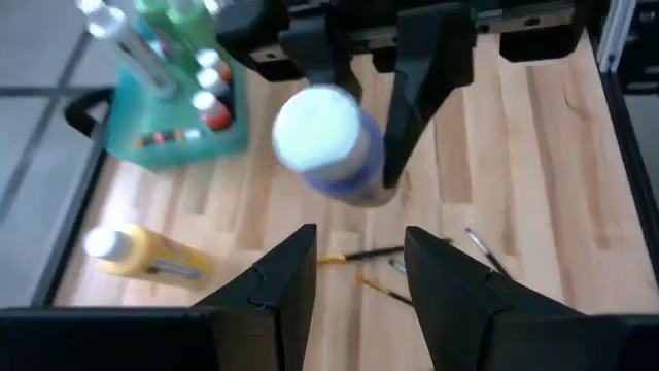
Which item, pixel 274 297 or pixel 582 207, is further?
pixel 582 207

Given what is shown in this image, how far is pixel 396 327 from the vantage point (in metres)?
0.376

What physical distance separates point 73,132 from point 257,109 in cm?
166.2

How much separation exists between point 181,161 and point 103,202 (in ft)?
0.436

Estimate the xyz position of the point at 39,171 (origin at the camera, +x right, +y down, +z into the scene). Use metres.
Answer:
(-1.417, -0.082, 1.601)

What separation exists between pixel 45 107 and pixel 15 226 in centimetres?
66.7

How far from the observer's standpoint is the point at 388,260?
406mm

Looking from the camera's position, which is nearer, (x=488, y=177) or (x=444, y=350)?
(x=444, y=350)

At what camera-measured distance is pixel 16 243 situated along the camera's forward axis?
1.463 metres

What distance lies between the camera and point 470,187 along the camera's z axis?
428 millimetres

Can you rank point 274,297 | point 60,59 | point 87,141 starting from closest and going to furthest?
point 274,297 < point 87,141 < point 60,59

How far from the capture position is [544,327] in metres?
0.046

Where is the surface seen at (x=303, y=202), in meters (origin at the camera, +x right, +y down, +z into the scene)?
(-0.038, 0.019, 0.450)

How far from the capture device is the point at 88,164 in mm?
506

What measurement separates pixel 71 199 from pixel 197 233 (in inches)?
8.15

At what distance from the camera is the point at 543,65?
1.586ft

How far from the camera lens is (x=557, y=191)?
0.411 meters

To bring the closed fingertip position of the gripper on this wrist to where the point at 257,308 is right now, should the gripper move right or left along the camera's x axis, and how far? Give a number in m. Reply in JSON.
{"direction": "left", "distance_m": 0.023}

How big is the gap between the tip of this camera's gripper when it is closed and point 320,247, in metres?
0.320

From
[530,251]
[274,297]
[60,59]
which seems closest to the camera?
[274,297]

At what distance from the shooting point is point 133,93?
0.520 metres

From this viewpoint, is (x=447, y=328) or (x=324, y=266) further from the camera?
(x=324, y=266)

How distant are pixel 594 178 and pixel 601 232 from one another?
69 millimetres

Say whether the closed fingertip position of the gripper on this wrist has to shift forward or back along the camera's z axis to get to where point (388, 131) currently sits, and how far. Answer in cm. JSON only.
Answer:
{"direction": "forward", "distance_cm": 3.9}

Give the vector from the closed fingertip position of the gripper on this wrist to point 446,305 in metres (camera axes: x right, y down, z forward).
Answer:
(0.016, 0.007, -0.035)

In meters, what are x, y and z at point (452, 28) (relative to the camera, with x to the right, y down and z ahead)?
(0.053, -0.070, 0.144)

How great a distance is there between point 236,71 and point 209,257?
26.4 cm
